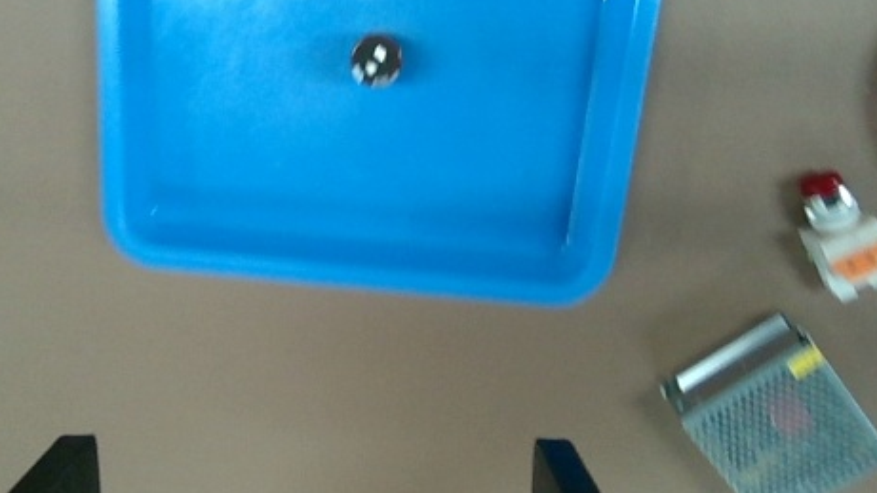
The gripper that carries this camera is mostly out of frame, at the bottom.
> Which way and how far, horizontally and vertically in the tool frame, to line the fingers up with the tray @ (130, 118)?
Left: 13.8 cm; up: 8.7 cm
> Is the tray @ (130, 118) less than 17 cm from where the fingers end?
No
